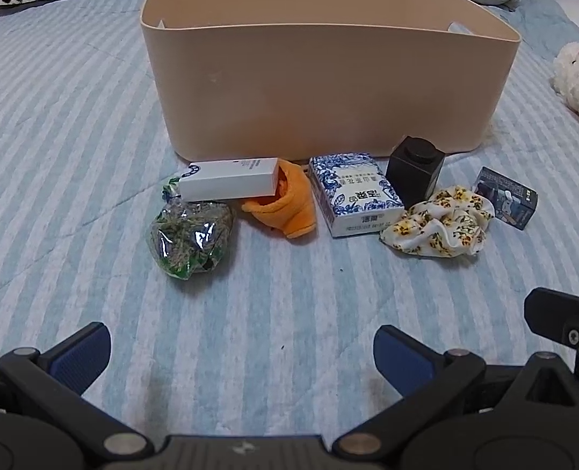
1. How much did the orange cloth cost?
The photo doesn't show a price for it, so I can't tell.
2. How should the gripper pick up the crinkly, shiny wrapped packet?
Grip it gently around its sides so the thin wrapping doesn't tear.
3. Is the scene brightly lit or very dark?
Fairly bright, with soft, even light.
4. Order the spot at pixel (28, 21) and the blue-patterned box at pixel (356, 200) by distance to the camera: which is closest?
blue-patterned box at pixel (356, 200)
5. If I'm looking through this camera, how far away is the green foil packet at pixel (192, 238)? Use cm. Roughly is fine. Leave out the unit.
21
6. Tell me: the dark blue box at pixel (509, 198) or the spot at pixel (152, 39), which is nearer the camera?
spot at pixel (152, 39)
